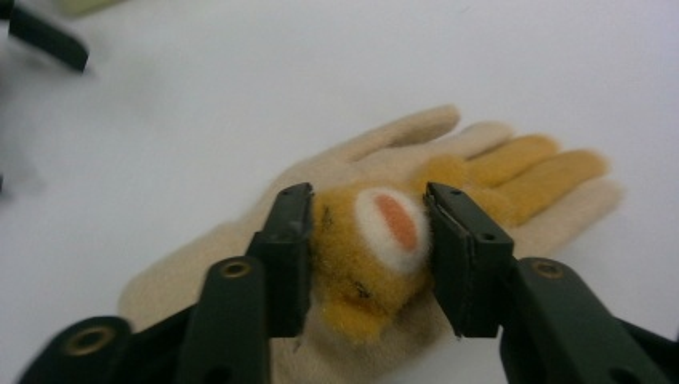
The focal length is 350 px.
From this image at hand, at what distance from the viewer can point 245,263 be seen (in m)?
0.071

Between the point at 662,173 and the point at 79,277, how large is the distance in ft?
0.956

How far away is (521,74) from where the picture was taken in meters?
0.221

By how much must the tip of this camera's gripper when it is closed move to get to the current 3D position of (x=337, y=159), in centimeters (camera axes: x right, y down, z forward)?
(-1.0, -2.3, 6.1)

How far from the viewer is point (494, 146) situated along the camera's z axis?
0.179 m

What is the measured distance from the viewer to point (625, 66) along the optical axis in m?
0.223

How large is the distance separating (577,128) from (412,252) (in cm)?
16.7

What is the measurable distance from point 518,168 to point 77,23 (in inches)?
12.44

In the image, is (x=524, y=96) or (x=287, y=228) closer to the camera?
(x=287, y=228)

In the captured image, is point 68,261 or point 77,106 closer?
point 68,261

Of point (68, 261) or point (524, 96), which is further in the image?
point (524, 96)

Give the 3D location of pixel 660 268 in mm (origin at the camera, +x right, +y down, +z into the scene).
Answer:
(143, 34, 154)

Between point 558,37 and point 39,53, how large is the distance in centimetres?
35.9

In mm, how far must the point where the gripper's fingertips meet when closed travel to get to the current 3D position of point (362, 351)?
41

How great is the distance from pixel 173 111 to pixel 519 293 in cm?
20.8

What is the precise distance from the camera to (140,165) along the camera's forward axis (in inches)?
7.45

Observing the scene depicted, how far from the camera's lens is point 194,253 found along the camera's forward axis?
154 mm

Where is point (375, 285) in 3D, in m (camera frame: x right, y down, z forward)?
(0.009, 0.023, 0.086)

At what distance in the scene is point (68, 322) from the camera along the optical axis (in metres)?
0.148

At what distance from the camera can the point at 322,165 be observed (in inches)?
6.81

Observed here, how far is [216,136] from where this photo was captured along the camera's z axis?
19.8 cm

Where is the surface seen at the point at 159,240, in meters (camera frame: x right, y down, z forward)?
(-0.086, 0.023, 0.165)

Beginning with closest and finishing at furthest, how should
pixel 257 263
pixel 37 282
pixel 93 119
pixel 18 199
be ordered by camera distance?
pixel 257 263 < pixel 37 282 < pixel 18 199 < pixel 93 119

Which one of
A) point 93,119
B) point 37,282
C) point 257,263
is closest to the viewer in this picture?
point 257,263

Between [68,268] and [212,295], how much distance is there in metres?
0.144

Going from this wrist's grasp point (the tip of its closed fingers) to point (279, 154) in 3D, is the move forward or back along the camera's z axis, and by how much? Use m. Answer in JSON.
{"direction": "forward", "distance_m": 0.078}

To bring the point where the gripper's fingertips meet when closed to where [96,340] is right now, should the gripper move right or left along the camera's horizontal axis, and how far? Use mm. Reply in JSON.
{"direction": "left", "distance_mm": 46}
